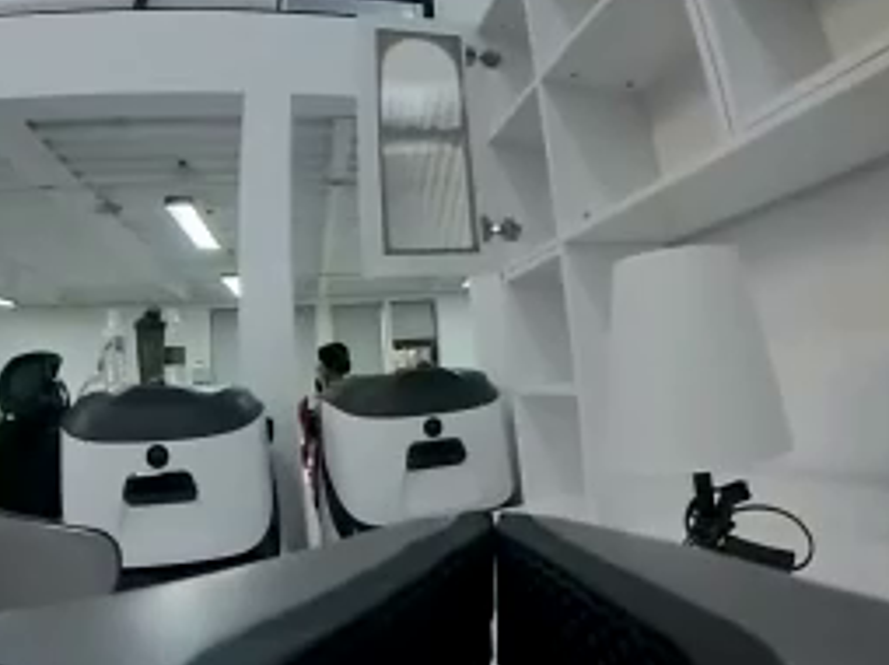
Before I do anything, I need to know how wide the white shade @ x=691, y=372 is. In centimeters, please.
12.8
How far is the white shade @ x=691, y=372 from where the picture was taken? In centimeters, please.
39.0
